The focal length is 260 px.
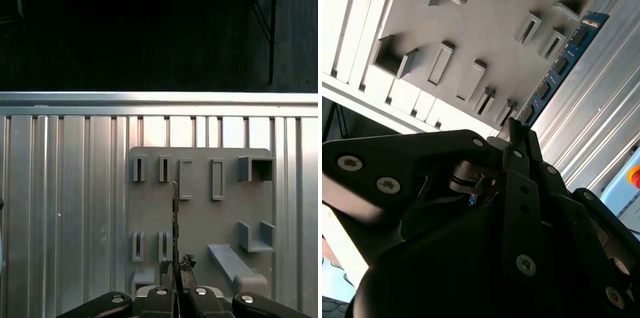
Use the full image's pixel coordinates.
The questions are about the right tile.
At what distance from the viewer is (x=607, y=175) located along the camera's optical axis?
43.1 cm

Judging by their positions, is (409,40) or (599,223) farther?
(409,40)

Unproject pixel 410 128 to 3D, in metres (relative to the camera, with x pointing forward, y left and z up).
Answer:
(0.418, 0.109, 0.048)

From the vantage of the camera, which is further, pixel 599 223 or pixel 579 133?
pixel 579 133

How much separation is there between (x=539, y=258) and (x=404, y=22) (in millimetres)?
345

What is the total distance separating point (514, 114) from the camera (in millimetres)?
360

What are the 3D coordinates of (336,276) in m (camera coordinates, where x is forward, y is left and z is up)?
(1.803, 0.953, -0.780)

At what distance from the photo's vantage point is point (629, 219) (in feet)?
1.43

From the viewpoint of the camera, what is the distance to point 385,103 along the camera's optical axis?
40.0 cm

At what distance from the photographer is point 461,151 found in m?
0.11

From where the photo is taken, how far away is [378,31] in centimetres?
34.5

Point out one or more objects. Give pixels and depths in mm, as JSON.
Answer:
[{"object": "blue-green stick", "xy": [561, 62], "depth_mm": 157}]

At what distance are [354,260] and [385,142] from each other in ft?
0.13

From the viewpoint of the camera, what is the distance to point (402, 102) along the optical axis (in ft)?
1.30

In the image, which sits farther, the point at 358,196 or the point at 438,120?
the point at 438,120

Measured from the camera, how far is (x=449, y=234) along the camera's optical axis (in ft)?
0.24

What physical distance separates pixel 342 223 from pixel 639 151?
1.310 feet

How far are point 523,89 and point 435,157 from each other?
0.29 metres
